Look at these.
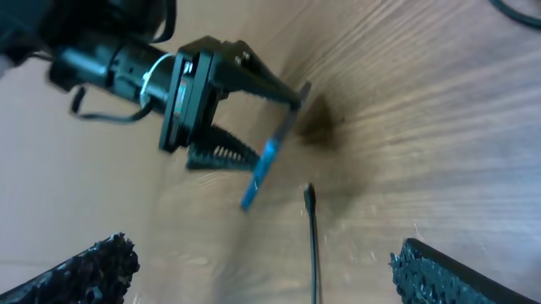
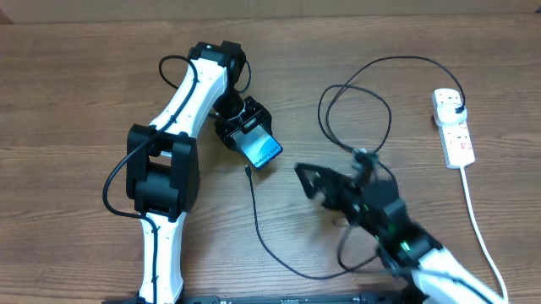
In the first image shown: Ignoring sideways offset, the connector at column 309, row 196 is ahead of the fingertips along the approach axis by 17.8 centimetres.
